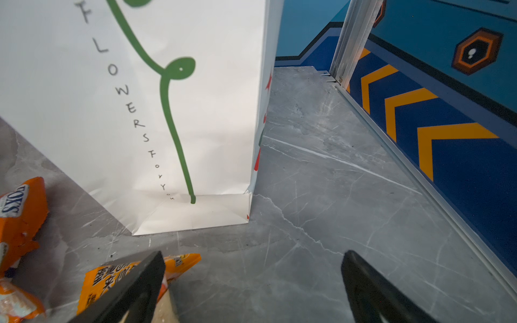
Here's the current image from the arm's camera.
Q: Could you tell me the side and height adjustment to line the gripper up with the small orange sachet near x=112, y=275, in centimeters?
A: 10.3 to the left; 4.8 down
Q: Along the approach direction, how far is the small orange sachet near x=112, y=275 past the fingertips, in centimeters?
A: 2.3
